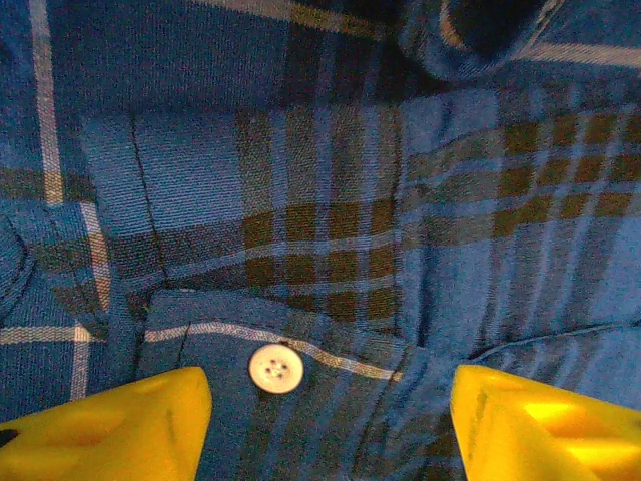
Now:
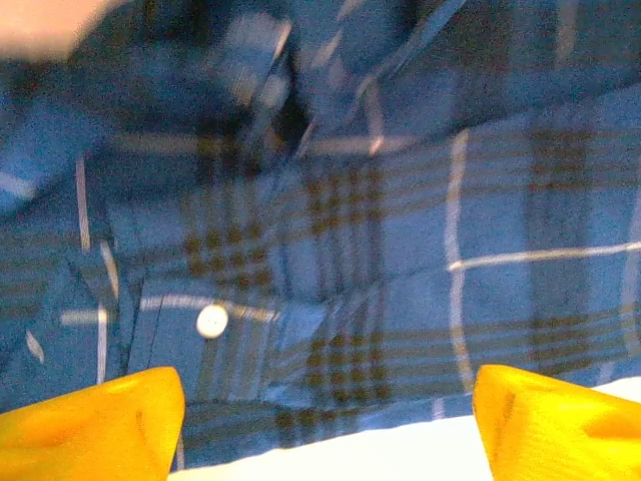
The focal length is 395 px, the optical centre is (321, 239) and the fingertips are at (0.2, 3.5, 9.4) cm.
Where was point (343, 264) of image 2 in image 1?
[527, 290]
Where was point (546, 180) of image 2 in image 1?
out of view
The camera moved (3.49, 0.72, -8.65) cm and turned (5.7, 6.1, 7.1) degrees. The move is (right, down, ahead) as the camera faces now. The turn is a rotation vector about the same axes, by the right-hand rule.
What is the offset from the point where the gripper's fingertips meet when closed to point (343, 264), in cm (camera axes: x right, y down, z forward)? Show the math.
Match in image 1: (527, 290)
Lens distortion: small
With the camera's turn undone = (527, 290) rotated by (-5.7, -6.1, -7.1) degrees = (486, 304)
Shift in x = 486 - 343 = 143 px
Pixels from centre = 486 - 321 = 165 px
Depth = (focal length · move right - pixels from centre · move ahead) / shift = (395 · 3.49 - 165 · (-8.65)) / 143 = (1378.55 - (-1427.25)) / 143 = 2805.8 / 143 = 19.6 cm
Right of the camera = (x - centre x) · depth / focal length = (343 - 321) · 19.6 / 395 = 1.1 cm
Down from the camera = (y - centre y) · depth / focal length = (264 - 239) · 19.6 / 395 = 1.2 cm
Offset = (right, down, depth) - fingertips = (1.1, 1.2, 19.6) - (0.2, 3.5, 9.4) = (0.9, -2.3, 10.2) cm
If I closed now, would that point be between the fingertips? no
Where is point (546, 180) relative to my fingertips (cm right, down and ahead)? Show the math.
Match in image 1: out of view, so can't triangulate
Depth by eye ≈ 21.4 cm
Right of the camera = (x - centre x) · depth / focal length = (546 - 321) · 21.4 / 395 = 12.2 cm
Down from the camera = (y - centre y) · depth / focal length = (180 - 239) · 21.4 / 395 = -3.2 cm
Offset = (right, down, depth) - fingertips = (12.2, -3.2, 21.4) - (0.2, 3.5, 9.4) = (12.0, -6.7, 12.0) cm
If I closed now, would that point be between the fingertips? no
